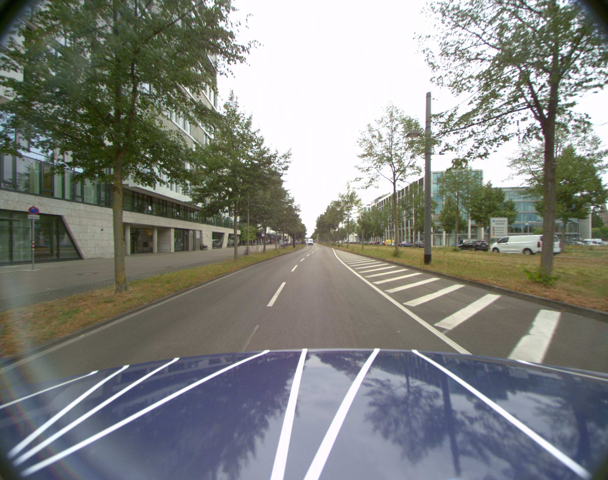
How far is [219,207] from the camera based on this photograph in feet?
48.1

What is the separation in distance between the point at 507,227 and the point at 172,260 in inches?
1663

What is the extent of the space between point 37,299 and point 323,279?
30.7ft

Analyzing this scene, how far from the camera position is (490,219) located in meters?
30.2

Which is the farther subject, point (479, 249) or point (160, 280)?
point (479, 249)

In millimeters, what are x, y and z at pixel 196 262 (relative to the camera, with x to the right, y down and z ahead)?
(-9334, 1685, 18283)

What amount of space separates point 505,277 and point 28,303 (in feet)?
51.7

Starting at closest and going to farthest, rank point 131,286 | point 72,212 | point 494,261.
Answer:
point 131,286
point 494,261
point 72,212

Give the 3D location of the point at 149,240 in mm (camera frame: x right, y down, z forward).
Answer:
(-21281, -218, 29173)

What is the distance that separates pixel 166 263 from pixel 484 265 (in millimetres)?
21701

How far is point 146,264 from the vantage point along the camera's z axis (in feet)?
52.3

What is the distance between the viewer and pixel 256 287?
26.0ft

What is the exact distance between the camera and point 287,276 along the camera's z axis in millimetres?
10132

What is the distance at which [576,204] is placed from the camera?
74.4 feet

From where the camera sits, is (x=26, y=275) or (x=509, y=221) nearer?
(x=26, y=275)

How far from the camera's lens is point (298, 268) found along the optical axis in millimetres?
13059

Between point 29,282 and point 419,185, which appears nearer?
point 29,282

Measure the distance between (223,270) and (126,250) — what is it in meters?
18.2

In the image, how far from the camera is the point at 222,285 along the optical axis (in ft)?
27.8

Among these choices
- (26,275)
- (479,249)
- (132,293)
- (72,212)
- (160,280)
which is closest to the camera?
(132,293)

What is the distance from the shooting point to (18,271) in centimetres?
1187

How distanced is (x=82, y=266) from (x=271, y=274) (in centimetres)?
1353

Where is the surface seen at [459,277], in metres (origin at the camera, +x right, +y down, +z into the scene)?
(5.54, 1.27, 7.66)
